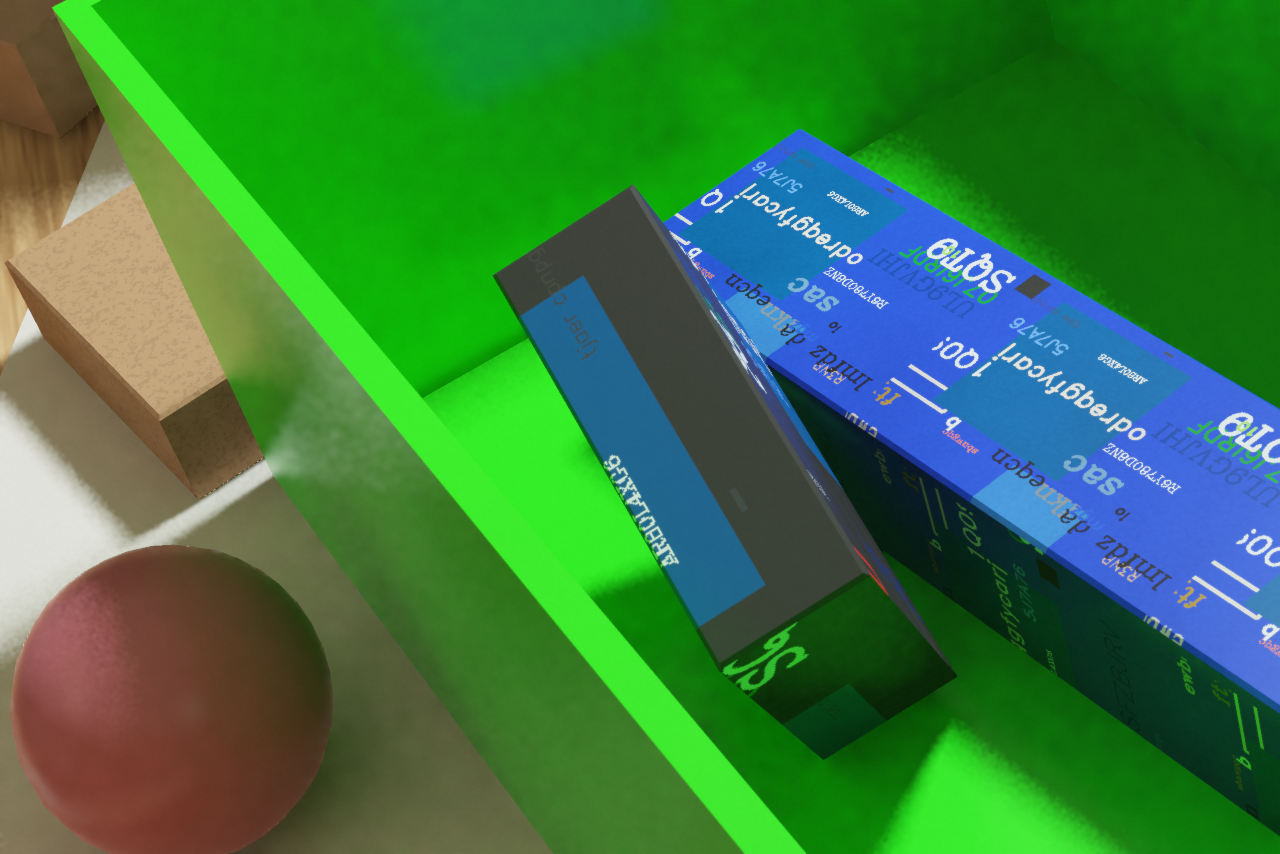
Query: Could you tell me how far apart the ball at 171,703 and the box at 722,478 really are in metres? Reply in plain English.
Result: As the crow flies, the ball at 171,703 to the box at 722,478 is 0.11 meters.
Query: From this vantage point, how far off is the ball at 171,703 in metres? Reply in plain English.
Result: Along the camera's viewing axis, the ball at 171,703 is 0.50 meters out.
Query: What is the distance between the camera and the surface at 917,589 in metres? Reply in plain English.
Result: The camera sees the surface at 917,589 at a depth of 0.54 meters.
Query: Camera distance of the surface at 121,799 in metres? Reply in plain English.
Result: From where the picture was taken, the surface at 121,799 is about 0.50 meters away.
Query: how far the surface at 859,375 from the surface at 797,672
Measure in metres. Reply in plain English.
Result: The segment joining the surface at 859,375 and the surface at 797,672 has a length of 0.08 meters.
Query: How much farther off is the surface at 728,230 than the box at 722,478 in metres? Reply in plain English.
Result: Relative to the box at 722,478, the surface at 728,230 is further back by 0.11 meters.
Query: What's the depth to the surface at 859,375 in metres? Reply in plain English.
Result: The estimated depth of the surface at 859,375 from the camera is 0.53 meters.
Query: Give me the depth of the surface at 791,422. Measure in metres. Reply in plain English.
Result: The distance between the lens and the surface at 791,422 is 0.50 meters.
